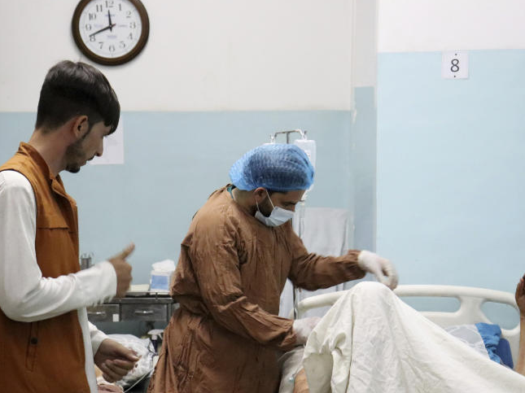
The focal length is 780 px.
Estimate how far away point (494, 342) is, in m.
3.16
